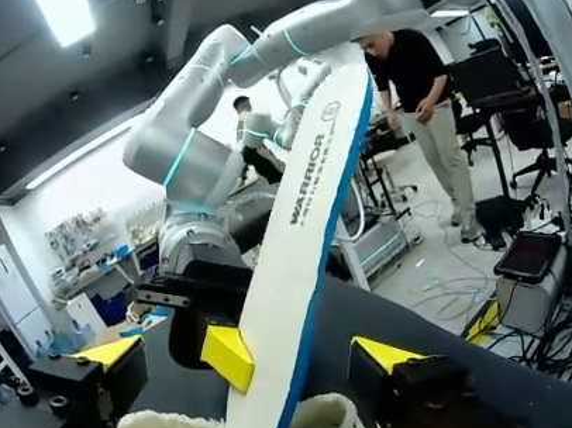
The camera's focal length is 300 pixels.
- the point at column 217, row 309 camera depth: 0.2 m
- proximity winner the point at column 54, row 154 vs the insole at pixel column 300, row 259: The insole at pixel column 300, row 259
- nearest pick (the point at column 190, row 19, the point at column 106, row 131): The point at column 190, row 19
- the point at column 9, row 231 distance from lens: 3.0 m
- real distance the point at column 112, row 427 to the insole at pixel column 300, row 259: 0.1 m
